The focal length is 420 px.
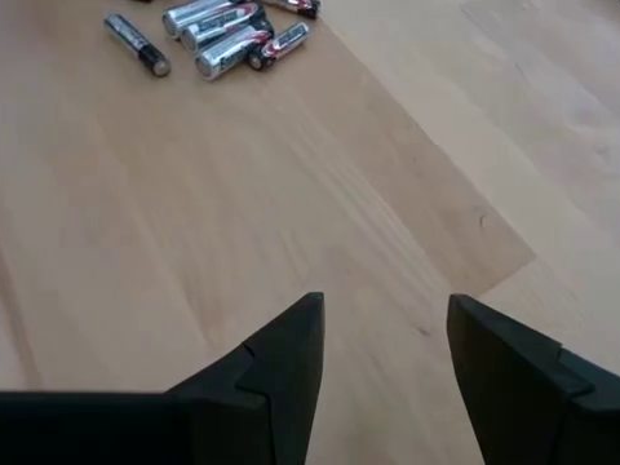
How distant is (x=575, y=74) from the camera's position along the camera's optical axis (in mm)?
275

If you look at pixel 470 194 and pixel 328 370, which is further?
pixel 470 194

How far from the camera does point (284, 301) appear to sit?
15.7cm

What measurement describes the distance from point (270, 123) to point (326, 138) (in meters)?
0.028

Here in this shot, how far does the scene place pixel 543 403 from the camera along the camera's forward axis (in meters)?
0.061

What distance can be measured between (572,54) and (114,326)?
1.106 ft

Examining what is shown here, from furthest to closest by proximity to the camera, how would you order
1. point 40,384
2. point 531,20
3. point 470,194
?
point 531,20
point 470,194
point 40,384

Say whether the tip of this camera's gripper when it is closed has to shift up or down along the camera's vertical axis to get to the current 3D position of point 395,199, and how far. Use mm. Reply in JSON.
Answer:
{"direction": "up", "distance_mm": 34}

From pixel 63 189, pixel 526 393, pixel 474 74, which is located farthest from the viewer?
pixel 474 74

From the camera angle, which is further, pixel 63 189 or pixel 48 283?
pixel 63 189

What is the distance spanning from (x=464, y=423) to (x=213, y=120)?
16.6 cm

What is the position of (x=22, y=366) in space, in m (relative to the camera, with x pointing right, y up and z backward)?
(-0.087, -0.041, -0.136)

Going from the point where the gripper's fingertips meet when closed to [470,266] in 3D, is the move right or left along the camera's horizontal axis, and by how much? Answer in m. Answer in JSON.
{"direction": "right", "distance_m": 0.049}

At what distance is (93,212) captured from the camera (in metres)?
0.168

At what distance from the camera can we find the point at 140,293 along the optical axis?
15.2 centimetres

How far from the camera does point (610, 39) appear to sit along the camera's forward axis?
313mm

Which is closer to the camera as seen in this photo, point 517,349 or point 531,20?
point 517,349

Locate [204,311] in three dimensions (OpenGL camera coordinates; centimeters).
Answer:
(-3.7, -2.8, -15.1)

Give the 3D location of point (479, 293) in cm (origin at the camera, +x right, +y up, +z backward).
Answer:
(7.1, -2.6, -16.9)

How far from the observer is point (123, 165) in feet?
0.594

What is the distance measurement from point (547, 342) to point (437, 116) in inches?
7.00

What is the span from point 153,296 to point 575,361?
0.131m

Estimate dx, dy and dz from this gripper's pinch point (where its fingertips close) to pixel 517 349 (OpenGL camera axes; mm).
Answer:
(15, -2, 38)

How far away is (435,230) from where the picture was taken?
18.4 centimetres

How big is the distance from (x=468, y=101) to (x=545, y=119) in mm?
50

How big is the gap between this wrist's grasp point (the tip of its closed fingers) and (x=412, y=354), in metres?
0.054

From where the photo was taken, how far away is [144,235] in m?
0.165
